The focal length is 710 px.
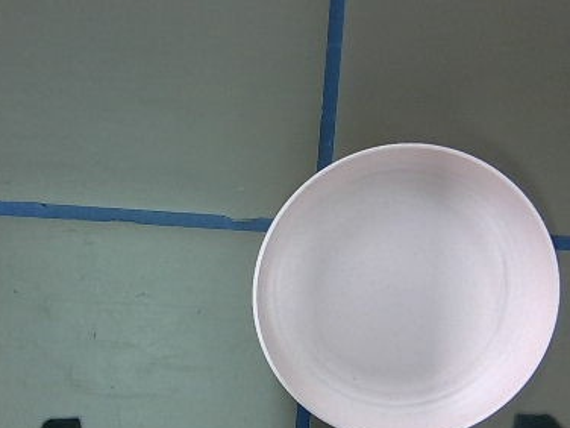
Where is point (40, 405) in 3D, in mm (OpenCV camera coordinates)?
(-173, 135, 485)

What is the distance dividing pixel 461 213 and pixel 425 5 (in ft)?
0.442

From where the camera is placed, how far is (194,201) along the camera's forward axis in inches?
18.71

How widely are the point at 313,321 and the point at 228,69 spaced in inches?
6.90

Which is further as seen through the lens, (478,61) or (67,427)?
(478,61)

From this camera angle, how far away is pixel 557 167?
479 mm

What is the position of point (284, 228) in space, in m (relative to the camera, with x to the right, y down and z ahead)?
(-0.001, 0.009, 0.456)

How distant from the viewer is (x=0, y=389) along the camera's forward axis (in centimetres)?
48.4

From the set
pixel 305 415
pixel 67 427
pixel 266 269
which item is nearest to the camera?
pixel 67 427

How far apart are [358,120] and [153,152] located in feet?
0.448

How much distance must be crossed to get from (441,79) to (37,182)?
27.5 cm

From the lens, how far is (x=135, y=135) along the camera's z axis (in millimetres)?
471

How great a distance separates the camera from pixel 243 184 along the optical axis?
475 millimetres

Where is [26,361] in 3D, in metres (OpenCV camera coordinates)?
(-0.181, 0.103, 0.482)

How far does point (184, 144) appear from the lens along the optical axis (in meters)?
0.472

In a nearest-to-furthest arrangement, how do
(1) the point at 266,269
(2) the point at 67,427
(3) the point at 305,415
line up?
(2) the point at 67,427 → (1) the point at 266,269 → (3) the point at 305,415

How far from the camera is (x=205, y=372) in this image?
1.594 ft

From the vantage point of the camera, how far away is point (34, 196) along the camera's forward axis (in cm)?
47.2

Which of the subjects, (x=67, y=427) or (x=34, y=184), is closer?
(x=67, y=427)

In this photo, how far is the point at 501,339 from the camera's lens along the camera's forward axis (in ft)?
1.564

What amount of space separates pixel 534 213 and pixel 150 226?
0.247 metres

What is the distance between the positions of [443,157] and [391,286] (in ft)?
0.300

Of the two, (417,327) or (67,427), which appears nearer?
(67,427)
